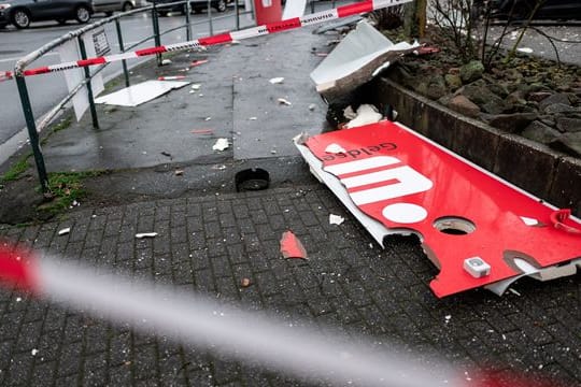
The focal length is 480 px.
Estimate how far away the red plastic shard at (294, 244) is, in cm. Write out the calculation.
Edges: (290, 230), (290, 258)
Real size ≈ 18.7 cm
Size in the image = 258 - 230 = 28 px
Depth = focal length * real size / size in the image = 480 * 18.7 / 28 = 320.6 cm
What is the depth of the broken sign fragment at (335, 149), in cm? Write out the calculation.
Edges: (325, 149), (346, 150)
Real size ≈ 19.6 cm
Size in the image = sqrt((346 - 325)^2 + (150 - 149)^2) = 21 px
Depth = focal length * real size / size in the image = 480 * 19.6 / 21 = 448.0 cm
